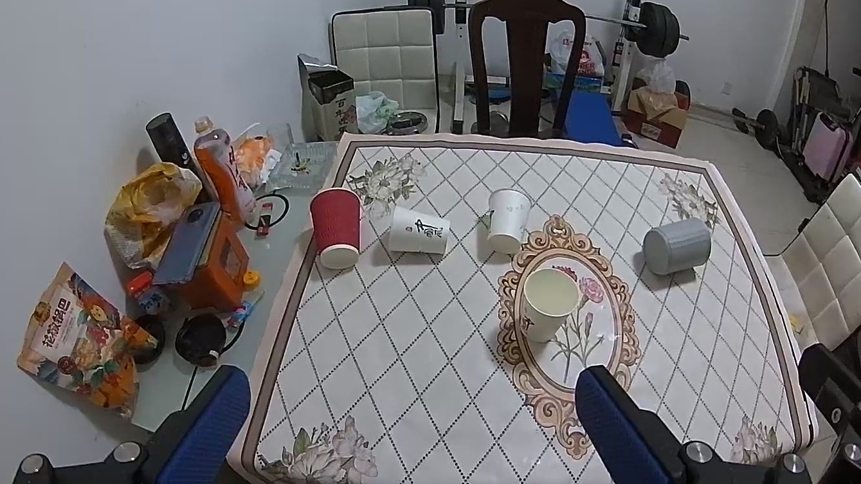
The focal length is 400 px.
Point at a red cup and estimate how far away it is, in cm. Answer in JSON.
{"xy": [335, 228], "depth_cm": 58.8}
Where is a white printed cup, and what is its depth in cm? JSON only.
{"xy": [419, 231], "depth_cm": 58.3}
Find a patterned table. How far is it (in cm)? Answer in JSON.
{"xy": [408, 395], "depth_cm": 47.5}
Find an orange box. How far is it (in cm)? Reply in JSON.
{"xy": [209, 267], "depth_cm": 50.0}
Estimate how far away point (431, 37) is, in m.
1.31
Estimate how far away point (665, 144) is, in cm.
196.4
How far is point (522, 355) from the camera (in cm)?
49.8
